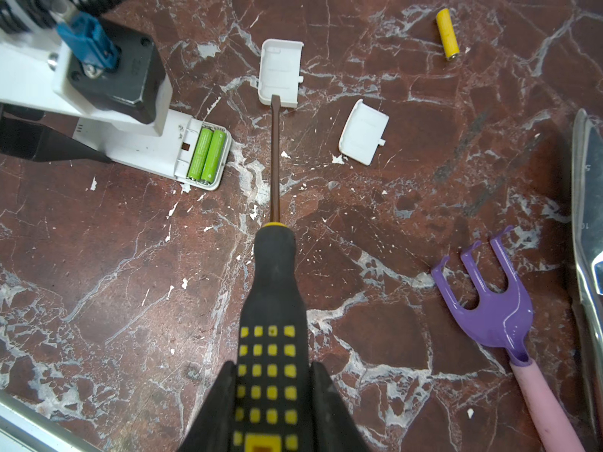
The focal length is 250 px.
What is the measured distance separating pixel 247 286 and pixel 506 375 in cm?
24.6

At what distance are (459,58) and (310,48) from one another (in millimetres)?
146

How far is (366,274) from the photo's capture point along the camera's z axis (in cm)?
24.2

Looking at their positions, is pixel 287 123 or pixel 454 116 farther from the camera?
pixel 454 116

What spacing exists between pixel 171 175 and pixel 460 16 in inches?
12.38

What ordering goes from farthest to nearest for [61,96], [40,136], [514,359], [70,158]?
[514,359], [70,158], [40,136], [61,96]

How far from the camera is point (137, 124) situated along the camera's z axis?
0.127 metres

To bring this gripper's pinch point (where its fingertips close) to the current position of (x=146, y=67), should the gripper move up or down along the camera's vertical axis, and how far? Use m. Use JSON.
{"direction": "up", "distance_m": 0.122}

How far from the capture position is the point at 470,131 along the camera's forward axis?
268mm

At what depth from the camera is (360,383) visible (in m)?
0.234

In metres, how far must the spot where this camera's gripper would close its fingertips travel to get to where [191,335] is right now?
0.152

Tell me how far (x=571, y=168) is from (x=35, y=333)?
1.682 ft

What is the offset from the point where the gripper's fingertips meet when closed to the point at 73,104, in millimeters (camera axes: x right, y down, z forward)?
(-97, -106, 18)

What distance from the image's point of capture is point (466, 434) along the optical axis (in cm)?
24.5

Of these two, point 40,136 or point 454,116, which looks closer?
point 40,136

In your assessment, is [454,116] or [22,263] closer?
[22,263]

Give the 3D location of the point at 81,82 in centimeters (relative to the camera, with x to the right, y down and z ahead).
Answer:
(-10.2, -6.3, 10.7)

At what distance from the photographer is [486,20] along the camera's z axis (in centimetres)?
28.0

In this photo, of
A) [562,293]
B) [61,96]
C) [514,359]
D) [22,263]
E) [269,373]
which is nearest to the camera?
[269,373]

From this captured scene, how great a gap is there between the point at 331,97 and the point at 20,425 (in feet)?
1.264

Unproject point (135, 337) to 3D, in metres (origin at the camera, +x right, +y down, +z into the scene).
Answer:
(-0.146, 0.091, 0.205)

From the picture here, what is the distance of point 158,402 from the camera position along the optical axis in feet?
0.672

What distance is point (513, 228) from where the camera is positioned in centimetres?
26.6

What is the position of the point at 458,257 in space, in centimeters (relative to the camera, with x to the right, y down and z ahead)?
(14.2, 2.8, 25.6)

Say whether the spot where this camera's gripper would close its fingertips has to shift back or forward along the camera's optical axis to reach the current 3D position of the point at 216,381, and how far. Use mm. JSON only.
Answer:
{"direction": "back", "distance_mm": 26}

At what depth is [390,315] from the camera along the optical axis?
0.795ft

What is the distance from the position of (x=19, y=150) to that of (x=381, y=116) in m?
0.277
